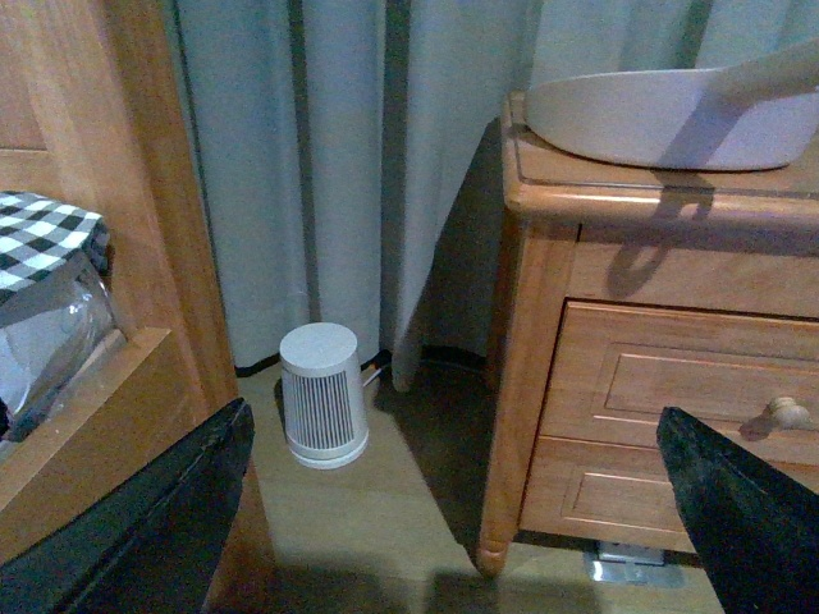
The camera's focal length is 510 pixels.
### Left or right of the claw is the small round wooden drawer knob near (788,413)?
right

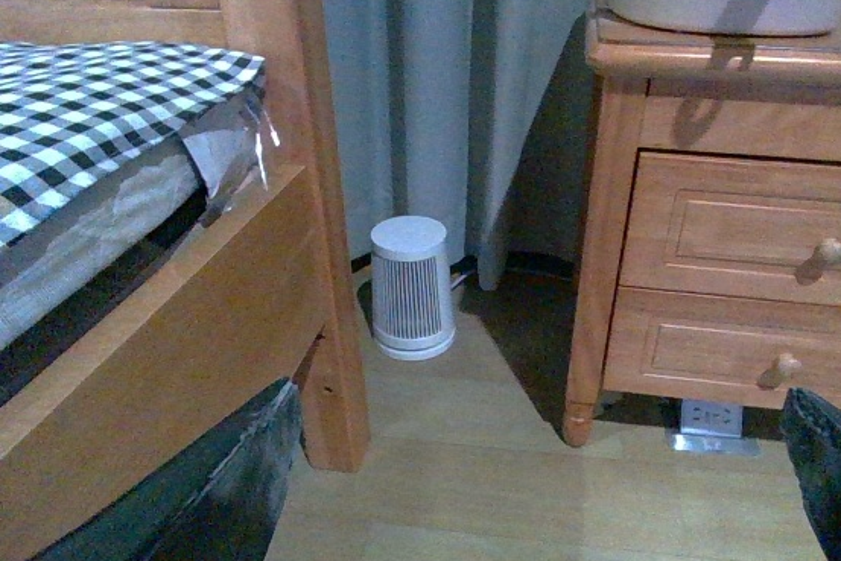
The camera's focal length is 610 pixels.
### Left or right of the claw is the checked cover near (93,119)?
left

